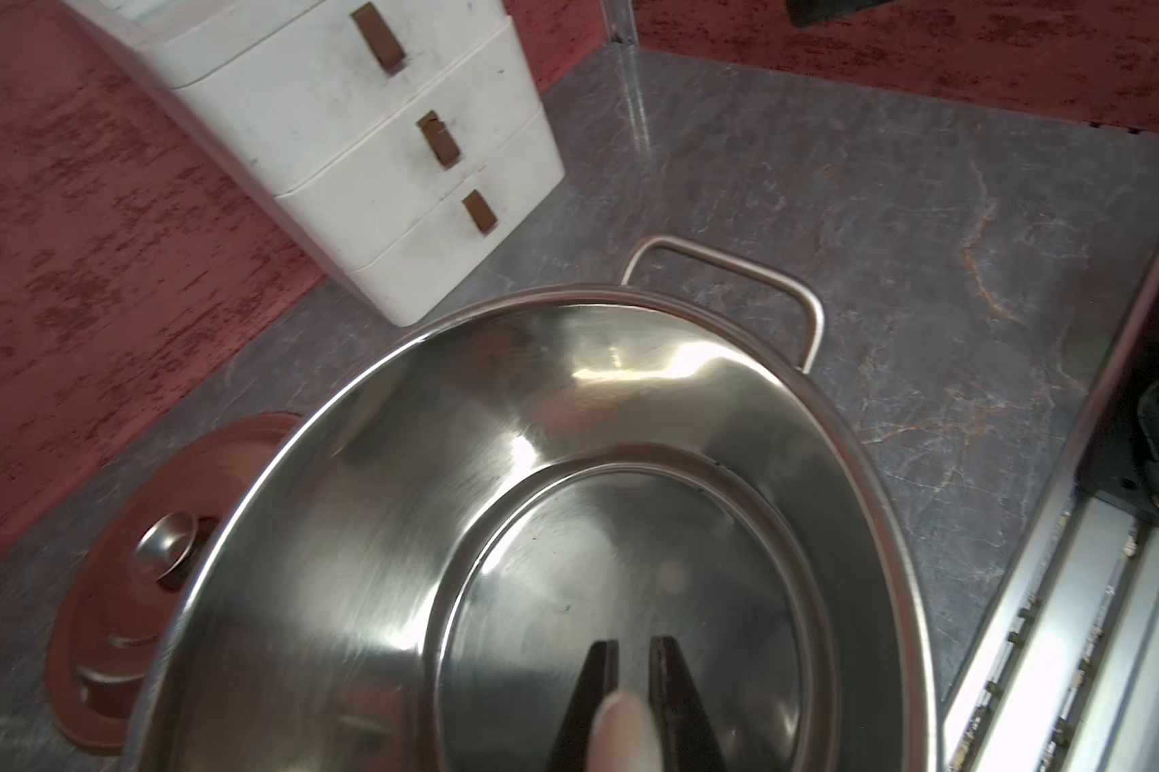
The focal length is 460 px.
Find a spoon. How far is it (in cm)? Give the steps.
Location: (622, 744)
Edges: (586, 750), (660, 750)
Apparent size = 660 - 586 = 74 px
Physical size ≈ 1.1 cm
Distance from the camera = focal length * physical size / apparent size = 460 * 1.1 / 74 = 6.8 cm
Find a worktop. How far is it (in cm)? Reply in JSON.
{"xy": [903, 245], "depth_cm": 39.9}
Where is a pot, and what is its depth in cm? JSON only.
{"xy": [385, 435], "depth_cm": 23.4}
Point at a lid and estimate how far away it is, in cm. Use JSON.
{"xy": [117, 631], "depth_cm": 36.2}
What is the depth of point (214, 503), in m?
0.407
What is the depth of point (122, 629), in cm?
36.3
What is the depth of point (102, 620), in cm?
37.2
